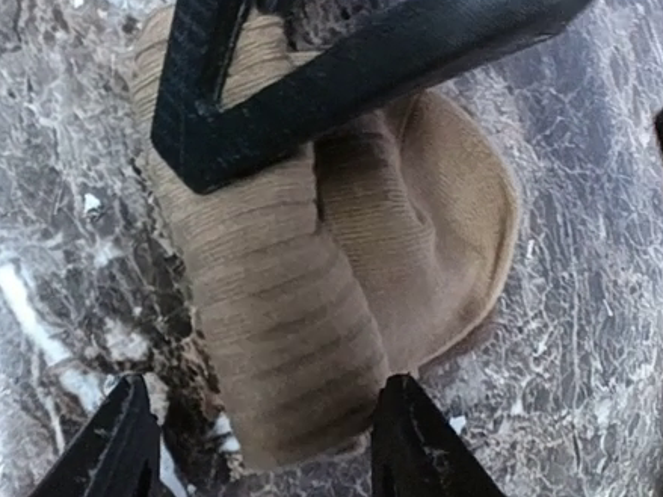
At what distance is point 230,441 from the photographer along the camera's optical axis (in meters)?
0.116

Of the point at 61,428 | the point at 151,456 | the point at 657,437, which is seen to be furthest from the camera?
the point at 657,437

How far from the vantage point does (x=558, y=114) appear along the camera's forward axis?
0.162m

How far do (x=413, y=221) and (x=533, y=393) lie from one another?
8.9 centimetres

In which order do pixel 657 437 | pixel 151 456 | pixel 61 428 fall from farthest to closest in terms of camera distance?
pixel 657 437, pixel 61 428, pixel 151 456

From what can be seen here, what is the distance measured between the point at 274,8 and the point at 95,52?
0.043m

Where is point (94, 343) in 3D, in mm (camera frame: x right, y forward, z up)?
(-50, 102, -21)

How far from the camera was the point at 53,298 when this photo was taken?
0.322 ft

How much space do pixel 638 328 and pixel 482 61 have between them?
16.8cm

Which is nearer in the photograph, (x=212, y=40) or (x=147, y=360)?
(x=212, y=40)

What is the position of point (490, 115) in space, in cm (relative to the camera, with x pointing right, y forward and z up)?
(4.8, 14.8, 3.9)

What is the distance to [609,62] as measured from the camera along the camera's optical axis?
0.178 m

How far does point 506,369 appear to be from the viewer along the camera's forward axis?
0.151 meters

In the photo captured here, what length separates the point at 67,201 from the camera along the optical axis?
99mm

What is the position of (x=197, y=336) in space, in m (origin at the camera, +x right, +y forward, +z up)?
(-0.030, 0.112, -0.020)

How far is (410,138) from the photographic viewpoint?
0.117 metres

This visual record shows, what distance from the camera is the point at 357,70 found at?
2.74 inches

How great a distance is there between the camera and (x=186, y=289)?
111 millimetres

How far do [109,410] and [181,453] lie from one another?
0.052 metres

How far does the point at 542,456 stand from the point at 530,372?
0.034m

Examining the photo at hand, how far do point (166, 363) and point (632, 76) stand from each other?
20.4cm

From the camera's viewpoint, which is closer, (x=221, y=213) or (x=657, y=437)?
(x=221, y=213)

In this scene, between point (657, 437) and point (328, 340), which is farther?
point (657, 437)
